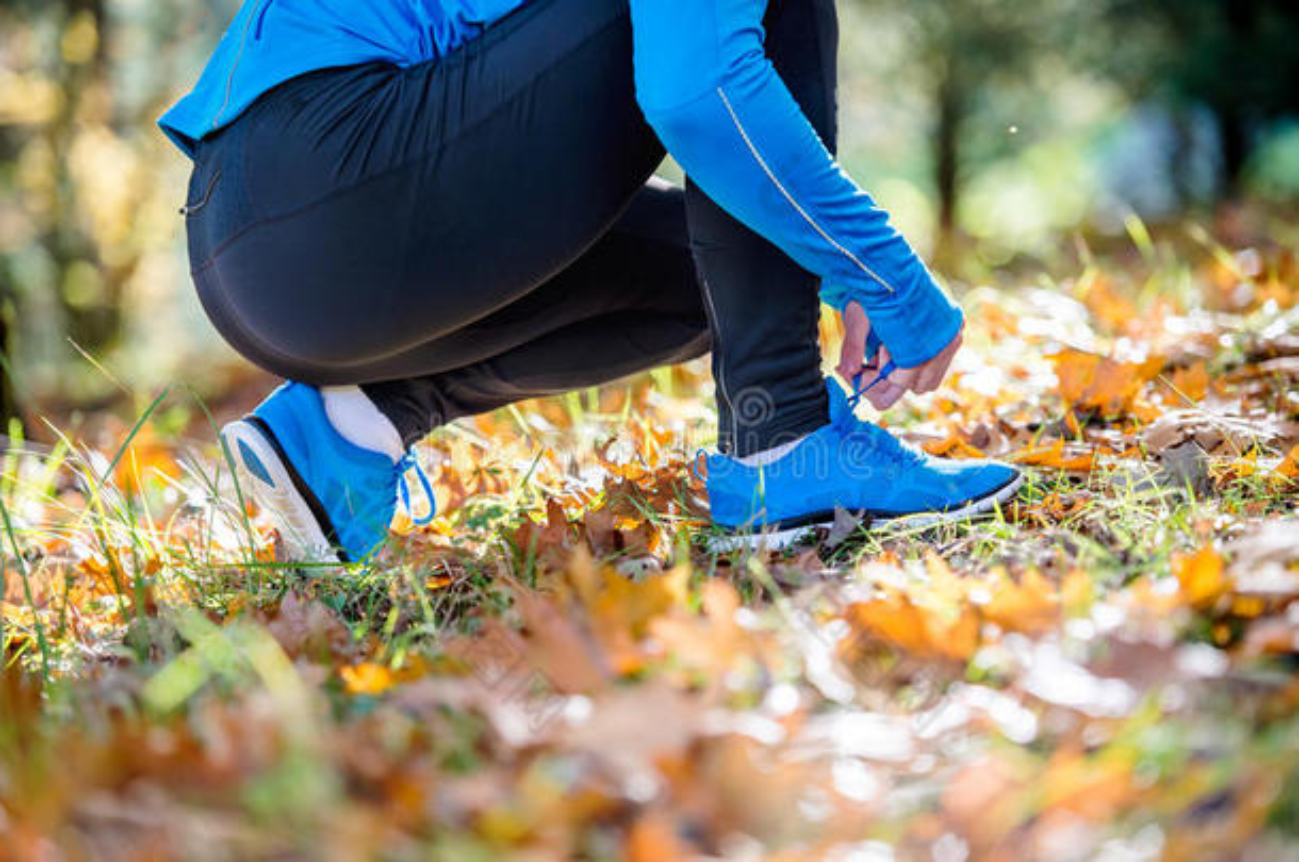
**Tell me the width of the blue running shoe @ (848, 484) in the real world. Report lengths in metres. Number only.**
0.11

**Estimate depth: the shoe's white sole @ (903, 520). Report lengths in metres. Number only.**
1.50

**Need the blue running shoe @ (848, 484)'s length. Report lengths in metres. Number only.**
0.27

